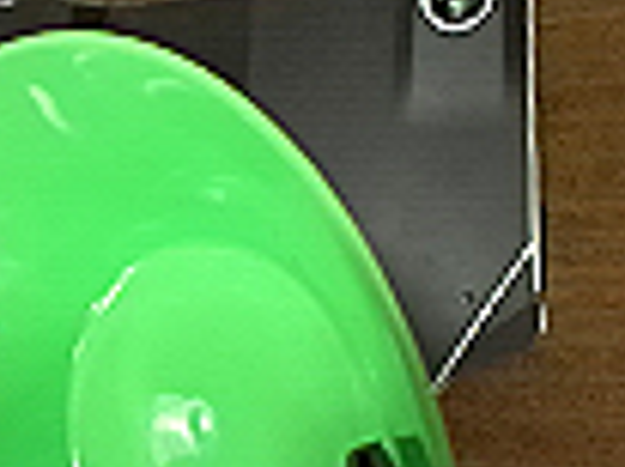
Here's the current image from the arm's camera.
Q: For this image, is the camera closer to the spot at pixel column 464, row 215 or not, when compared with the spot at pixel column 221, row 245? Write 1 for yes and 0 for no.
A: 0
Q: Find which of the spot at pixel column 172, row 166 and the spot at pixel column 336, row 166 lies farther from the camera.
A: The spot at pixel column 336, row 166.
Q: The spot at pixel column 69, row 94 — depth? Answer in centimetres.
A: About 15.5 cm.
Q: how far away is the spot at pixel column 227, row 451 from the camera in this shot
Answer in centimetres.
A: About 16.8 cm.
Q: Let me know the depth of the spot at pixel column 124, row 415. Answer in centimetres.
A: About 17.6 cm.
